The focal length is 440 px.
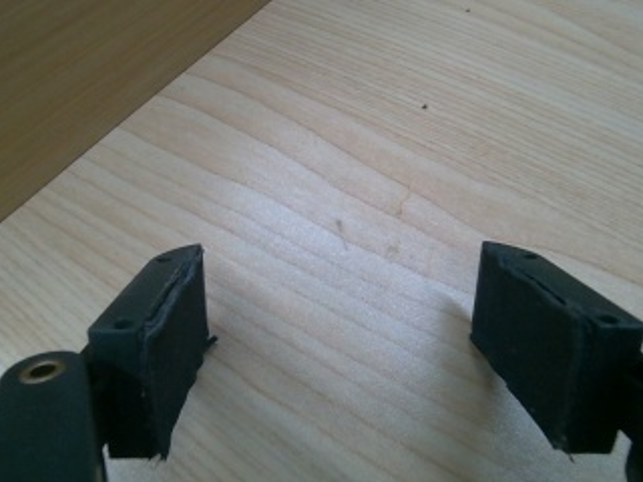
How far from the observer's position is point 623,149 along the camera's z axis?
139 millimetres

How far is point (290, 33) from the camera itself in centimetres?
16.4

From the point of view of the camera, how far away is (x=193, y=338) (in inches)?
3.12

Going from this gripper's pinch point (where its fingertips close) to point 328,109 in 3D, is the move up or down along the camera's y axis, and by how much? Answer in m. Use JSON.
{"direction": "up", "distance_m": 0.050}

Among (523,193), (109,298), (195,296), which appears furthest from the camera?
(523,193)

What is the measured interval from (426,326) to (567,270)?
4.2cm

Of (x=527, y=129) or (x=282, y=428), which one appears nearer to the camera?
(x=282, y=428)

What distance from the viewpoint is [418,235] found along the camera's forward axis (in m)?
0.12

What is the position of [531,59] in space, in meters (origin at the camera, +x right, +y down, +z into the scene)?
(0.076, -0.066, 0.160)

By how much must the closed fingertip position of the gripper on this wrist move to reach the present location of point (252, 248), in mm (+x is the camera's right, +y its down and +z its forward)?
(-23, -5, 4)

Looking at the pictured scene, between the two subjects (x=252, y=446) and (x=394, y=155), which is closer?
(x=252, y=446)

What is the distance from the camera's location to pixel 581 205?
0.13 metres

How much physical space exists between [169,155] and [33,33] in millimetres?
45

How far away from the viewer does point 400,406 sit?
98 millimetres

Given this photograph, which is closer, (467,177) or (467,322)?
(467,322)

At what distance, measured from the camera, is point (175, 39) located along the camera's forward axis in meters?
0.14

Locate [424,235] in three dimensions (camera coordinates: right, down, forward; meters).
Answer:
(0.028, -0.001, 0.120)

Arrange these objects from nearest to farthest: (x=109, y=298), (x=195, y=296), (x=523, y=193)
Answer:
(x=195, y=296), (x=109, y=298), (x=523, y=193)

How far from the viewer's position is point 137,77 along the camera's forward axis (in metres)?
0.14

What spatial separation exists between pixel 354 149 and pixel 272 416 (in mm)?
81

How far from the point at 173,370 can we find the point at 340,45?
13.5cm

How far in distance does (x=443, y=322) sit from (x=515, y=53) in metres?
0.11

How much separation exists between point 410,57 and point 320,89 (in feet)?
0.12

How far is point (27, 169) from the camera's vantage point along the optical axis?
117mm

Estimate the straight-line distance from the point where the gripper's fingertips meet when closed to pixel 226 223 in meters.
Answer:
0.03

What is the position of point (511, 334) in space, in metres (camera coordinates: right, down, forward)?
(0.033, 0.017, 0.078)

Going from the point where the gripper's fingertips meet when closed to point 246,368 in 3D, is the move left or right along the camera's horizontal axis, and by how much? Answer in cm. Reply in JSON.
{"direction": "left", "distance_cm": 2.1}
